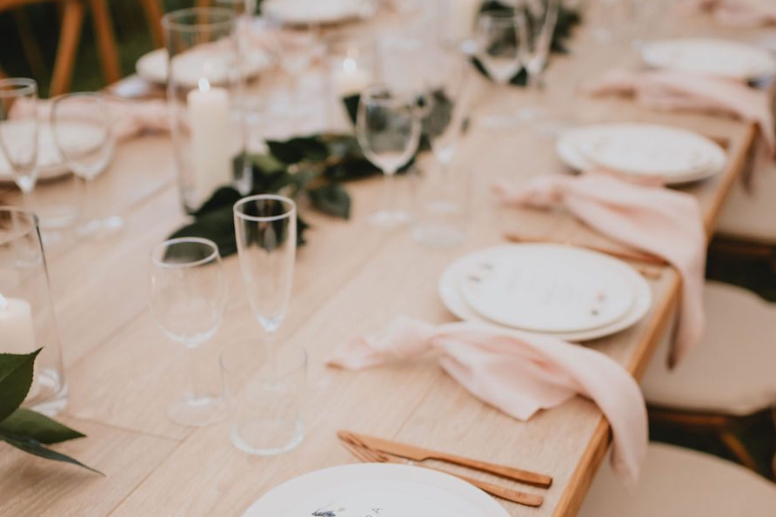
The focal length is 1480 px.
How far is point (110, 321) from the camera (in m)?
1.712
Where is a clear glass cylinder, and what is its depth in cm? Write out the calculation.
Position in the image: (204, 102)
Edges: (202, 8), (204, 201)
Size in pixels = √((204 - 202)² + (201 - 8)²) = 193 px
Physical size ≈ 25.5 cm
Distance from the camera = focal length · physical size / size in pixels = 1480 · 25.5 / 193 = 195.5 cm
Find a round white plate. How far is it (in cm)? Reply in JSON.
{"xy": [354, 476], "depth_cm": 138.1}
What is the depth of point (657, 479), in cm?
193.6
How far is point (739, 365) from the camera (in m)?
2.204
